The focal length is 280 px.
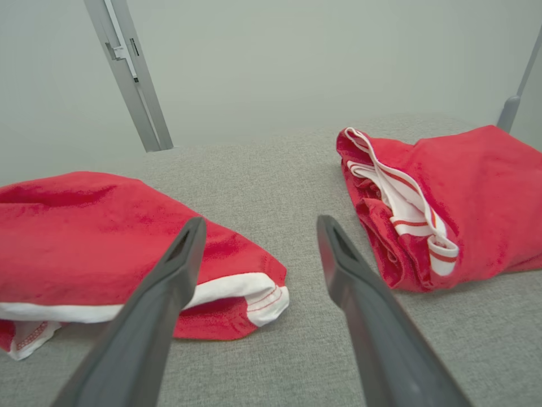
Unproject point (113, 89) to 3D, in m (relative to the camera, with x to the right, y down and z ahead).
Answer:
(-0.373, -0.270, 0.625)

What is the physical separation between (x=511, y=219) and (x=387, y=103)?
61.7 cm

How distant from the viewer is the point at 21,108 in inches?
24.10

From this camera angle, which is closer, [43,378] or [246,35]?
[43,378]

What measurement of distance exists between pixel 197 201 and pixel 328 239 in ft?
0.716

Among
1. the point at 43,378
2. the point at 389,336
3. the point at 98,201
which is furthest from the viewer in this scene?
the point at 98,201

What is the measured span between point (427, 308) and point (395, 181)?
9.7cm

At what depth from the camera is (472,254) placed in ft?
0.607

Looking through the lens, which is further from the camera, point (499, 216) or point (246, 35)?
point (246, 35)

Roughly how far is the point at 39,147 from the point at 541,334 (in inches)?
37.36

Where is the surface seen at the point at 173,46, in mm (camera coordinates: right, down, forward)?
(-216, -346, 593)

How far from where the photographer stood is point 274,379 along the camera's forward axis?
0.532ft

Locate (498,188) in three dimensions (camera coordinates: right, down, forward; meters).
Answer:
(0.185, -0.012, 0.237)

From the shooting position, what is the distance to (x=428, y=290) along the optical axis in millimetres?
194

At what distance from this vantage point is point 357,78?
27.52 inches

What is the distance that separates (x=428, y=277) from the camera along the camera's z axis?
0.591ft

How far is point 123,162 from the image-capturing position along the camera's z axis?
39.8 centimetres

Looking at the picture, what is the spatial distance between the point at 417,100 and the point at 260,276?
0.766 meters

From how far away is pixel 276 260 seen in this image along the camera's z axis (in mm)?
209

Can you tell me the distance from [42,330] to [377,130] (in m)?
0.434

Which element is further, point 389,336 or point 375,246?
point 375,246

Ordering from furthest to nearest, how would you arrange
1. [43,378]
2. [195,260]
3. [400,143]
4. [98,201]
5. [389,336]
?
[400,143] → [98,201] → [43,378] → [195,260] → [389,336]

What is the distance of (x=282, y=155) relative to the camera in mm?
362
